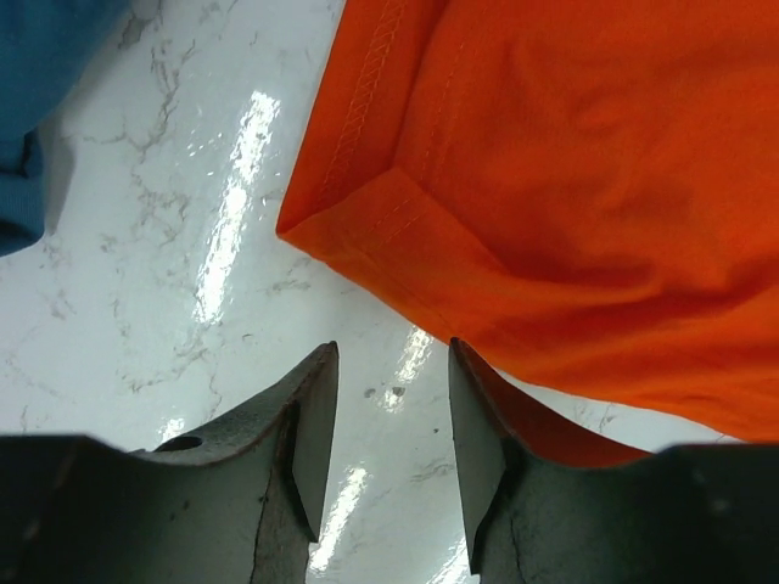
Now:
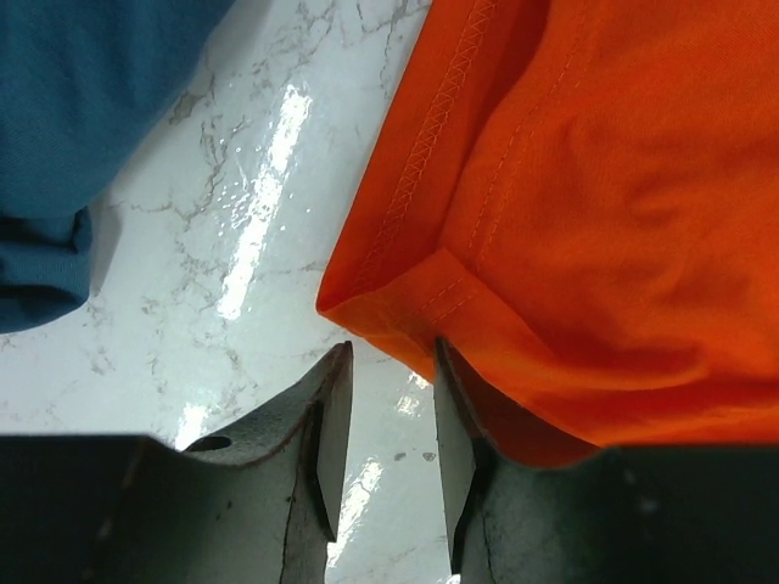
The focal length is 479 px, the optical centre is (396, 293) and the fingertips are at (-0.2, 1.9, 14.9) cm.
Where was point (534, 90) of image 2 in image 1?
[474, 4]
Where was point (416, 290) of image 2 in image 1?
[372, 205]
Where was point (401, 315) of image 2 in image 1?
[358, 232]
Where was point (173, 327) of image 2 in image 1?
[133, 266]
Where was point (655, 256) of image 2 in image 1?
[601, 170]
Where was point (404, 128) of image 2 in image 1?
[353, 50]
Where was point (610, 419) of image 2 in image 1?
[569, 337]
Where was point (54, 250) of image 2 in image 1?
[3, 176]
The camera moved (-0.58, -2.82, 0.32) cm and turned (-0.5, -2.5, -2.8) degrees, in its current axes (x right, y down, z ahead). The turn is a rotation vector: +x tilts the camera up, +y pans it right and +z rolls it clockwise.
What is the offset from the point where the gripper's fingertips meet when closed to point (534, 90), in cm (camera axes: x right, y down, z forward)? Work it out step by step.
In image 1: (474, 4)
Lens distortion: small
Without the rotation = (474, 4) rotated by (0.5, 2.5, 2.8) degrees = (510, 0)
Disparity in y = 0 - 90 = -90 px
Pixels from centre = 0 - 293 = -293 px
Depth = (focal length * move down - pixels from centre * move ahead) / disparity = (479 * (-2.82) - (-293) * 0.32) / (-90) = (-1350.78 - (-93.76)) / (-90) = -1257.02 / (-90) = 14.0 cm
Right of the camera = (x - centre x) * depth / focal length = (534 - 396) * 14.0 / 479 = 4.0 cm
Down from the camera = (y - centre y) * depth / focal length = (90 - 293) * 14.0 / 479 = -5.9 cm
From the fingertips = (right, down, depth) - fingertips = (4.0, -5.9, 14.0) - (-0.2, 1.9, 14.9) = (4.2, -7.8, -0.9) cm
Between the fingers? no
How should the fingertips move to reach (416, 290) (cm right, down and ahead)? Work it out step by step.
In image 1: (372, 205)
Lens distortion: small
Without the rotation = (372, 205) rotated by (0.5, 2.5, 2.8) degrees = (397, 200)
Disparity in y = 200 - 290 = -90 px
Pixels from centre = 200 - 293 = -93 px
Depth = (focal length * move down - pixels from centre * move ahead) / disparity = (479 * (-2.82) - (-93) * 0.32) / (-90) = (-1350.78 - (-29.76)) / (-90) = -1321.02 / (-90) = 14.7 cm
Right of the camera = (x - centre x) * depth / focal length = (416 - 396) * 14.7 / 479 = 0.6 cm
Down from the camera = (y - centre y) * depth / focal length = (290 - 293) * 14.7 / 479 = -0.1 cm
From the fingertips = (right, down, depth) - fingertips = (0.6, -0.1, 14.7) - (-0.2, 1.9, 14.9) = (0.8, -2.0, -0.2) cm
Between the fingers? maybe
